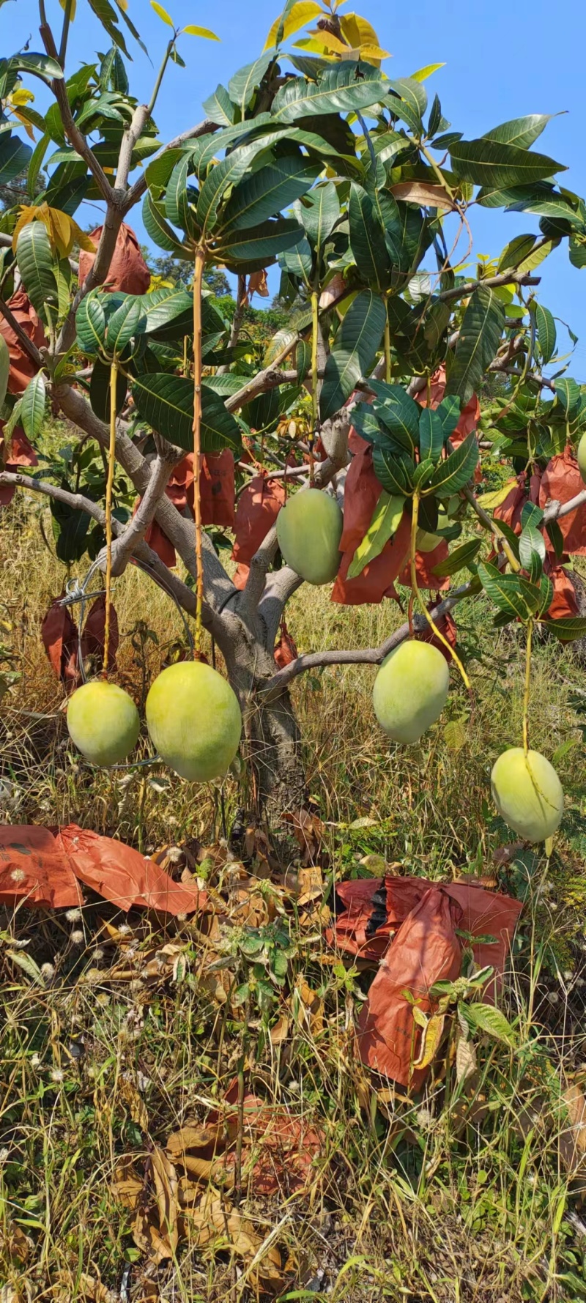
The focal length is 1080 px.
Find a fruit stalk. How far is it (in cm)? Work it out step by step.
Position in the image: (197, 433)
Edges: (197, 249), (197, 655)
Span in the image = 655 - 249 = 406 px
Physical span ≈ 35.3 cm
Depth = focal length × physical span / span in the image = 1080 × 35.3 / 406 = 93.9 cm
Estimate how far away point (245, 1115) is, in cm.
159.3
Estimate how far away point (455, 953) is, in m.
1.71
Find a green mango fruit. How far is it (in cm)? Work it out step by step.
Position in the image: (194, 721)
Edges: (180, 661), (209, 781)
Span in the image = √((209 - 180)² + (781 - 661)²) = 123 px
Physical span ≈ 11.4 cm
Depth = focal length × physical span / span in the image = 1080 × 11.4 / 123 = 100.1 cm
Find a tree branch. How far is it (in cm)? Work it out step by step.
Position in the image: (361, 652)
Edges: (264, 691), (468, 595)
Span in the image = √((468 - 264)² + (691 - 595)²) = 225 px
Physical span ≈ 39.2 cm
Depth = focal length × physical span / span in the image = 1080 × 39.2 / 225 = 188.2 cm
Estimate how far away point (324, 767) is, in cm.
238.8
